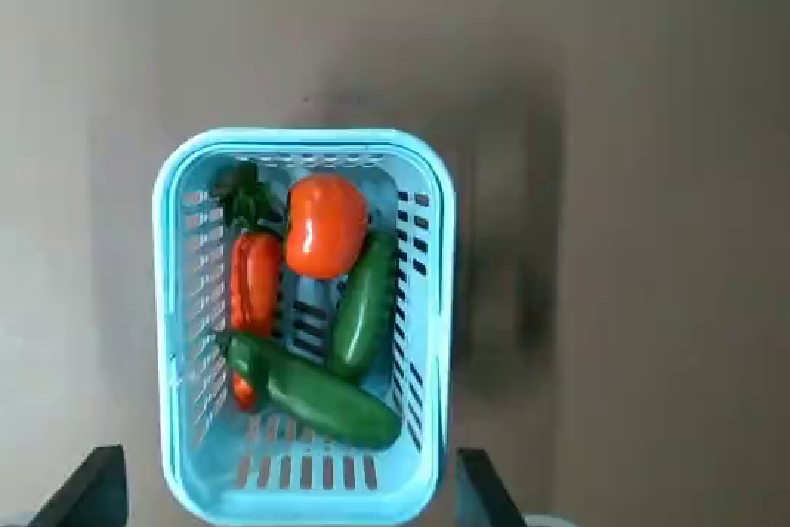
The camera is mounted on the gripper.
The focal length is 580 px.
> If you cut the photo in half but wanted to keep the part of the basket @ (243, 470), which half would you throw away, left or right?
right
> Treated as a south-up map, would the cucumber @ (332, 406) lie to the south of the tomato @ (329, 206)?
no
